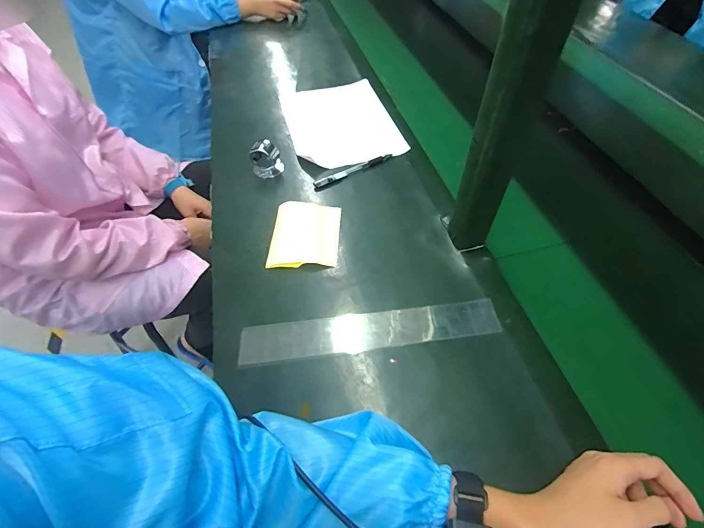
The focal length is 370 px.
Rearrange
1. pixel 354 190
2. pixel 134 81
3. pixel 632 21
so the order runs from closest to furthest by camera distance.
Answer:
pixel 354 190, pixel 134 81, pixel 632 21

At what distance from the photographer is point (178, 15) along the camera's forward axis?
3.699 ft

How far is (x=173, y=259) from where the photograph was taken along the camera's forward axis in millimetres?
758

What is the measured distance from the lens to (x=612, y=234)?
0.63 m

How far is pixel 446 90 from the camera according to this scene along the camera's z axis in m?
1.87

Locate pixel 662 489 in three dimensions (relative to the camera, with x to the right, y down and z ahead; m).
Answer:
(0.270, 0.196, 0.297)

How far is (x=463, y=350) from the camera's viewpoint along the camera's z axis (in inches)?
17.09

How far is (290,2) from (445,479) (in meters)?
1.30

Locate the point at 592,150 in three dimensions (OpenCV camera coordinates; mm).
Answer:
(472, -223, 682)

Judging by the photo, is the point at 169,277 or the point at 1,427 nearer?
the point at 1,427

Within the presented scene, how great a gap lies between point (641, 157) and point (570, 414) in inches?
34.78

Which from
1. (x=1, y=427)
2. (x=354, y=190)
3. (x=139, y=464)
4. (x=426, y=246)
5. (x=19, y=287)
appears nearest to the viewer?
(x=1, y=427)

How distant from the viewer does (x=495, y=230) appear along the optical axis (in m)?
0.55

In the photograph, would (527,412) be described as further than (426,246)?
No

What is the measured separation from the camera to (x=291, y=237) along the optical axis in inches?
21.82

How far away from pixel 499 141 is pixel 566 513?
1.135 ft

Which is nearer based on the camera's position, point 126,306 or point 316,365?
point 316,365

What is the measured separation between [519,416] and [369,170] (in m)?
0.46

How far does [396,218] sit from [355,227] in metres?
0.07

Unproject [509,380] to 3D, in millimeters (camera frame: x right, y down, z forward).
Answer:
(182, 134, 408)

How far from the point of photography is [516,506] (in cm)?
29.1

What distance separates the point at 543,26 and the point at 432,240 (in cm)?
29.7

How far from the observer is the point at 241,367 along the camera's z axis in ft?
1.45
